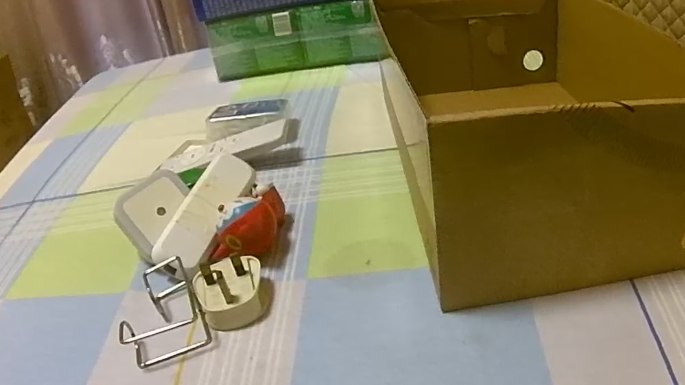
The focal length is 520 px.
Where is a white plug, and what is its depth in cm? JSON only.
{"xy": [231, 295], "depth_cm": 32.3}
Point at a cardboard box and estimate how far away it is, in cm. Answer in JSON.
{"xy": [597, 161], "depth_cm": 24.9}
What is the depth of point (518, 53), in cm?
52.6
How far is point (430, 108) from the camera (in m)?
0.53
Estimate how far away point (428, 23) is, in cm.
49.9
